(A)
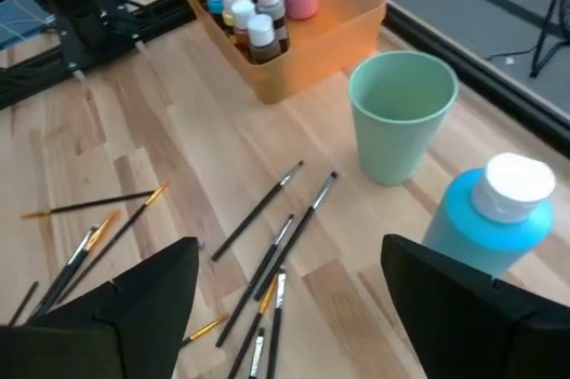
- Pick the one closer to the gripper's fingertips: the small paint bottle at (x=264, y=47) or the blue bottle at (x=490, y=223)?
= blue bottle
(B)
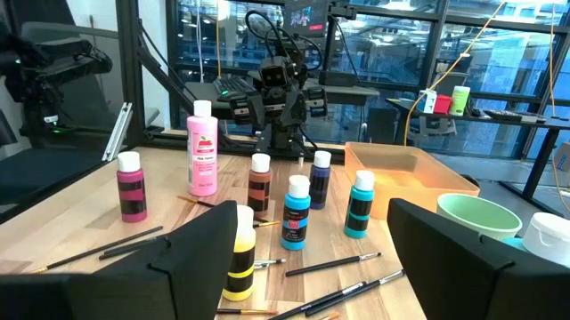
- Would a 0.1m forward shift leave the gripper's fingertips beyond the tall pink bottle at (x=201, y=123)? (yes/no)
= no
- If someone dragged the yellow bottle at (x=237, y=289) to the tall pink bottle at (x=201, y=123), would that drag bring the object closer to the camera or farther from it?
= farther
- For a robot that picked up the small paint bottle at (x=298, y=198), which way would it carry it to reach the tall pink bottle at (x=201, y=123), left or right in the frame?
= left
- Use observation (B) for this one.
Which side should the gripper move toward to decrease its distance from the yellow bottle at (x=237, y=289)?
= left
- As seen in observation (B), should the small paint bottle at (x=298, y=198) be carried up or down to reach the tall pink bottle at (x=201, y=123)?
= up
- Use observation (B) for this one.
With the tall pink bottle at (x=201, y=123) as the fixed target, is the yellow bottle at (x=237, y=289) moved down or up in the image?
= up
